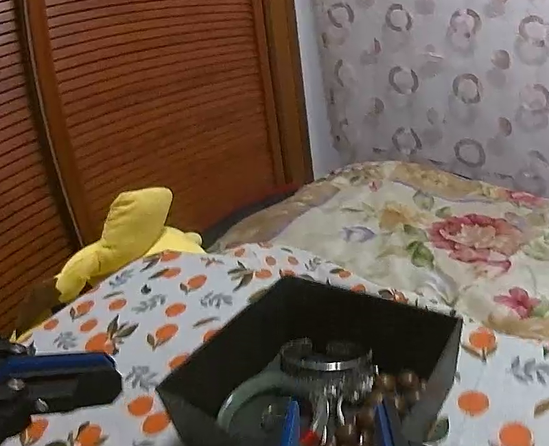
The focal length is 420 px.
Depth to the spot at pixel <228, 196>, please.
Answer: 48.9 inches
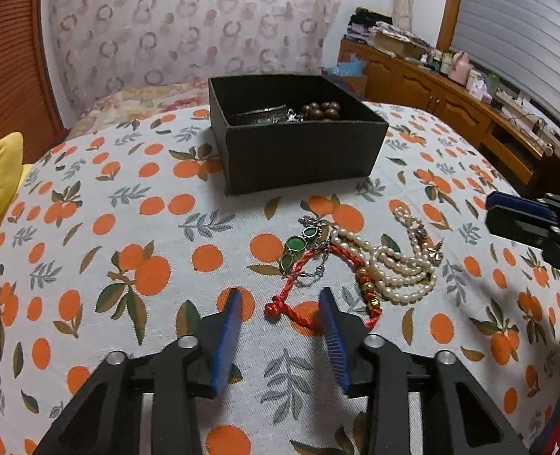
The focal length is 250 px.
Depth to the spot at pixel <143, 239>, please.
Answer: 5.9 inches
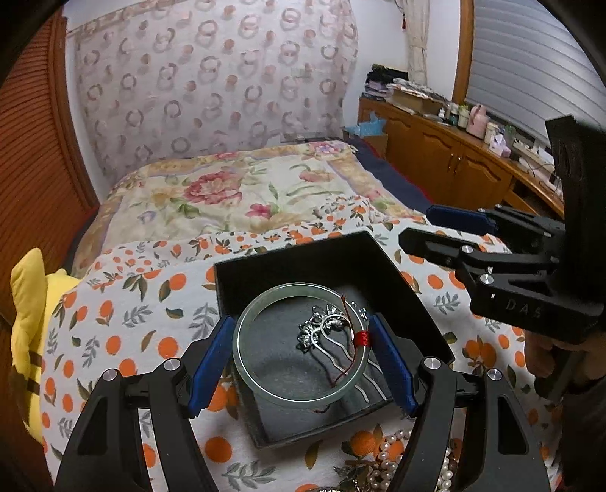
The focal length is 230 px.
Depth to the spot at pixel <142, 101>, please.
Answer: 45.2 inches
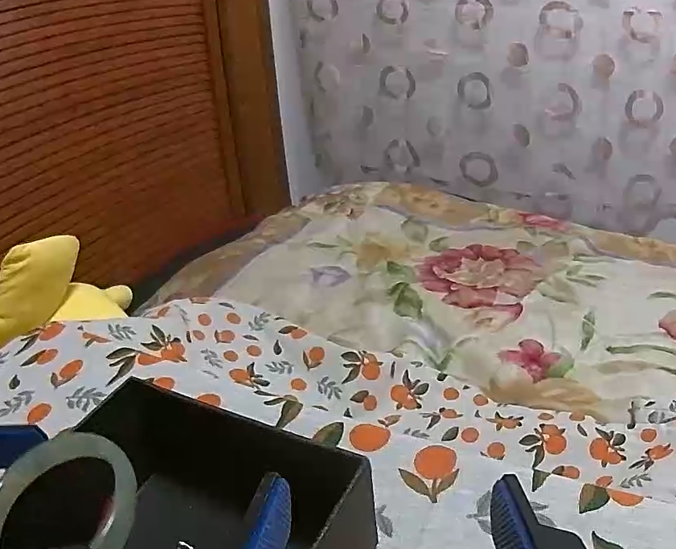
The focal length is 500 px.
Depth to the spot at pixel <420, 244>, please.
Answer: 45.0 inches
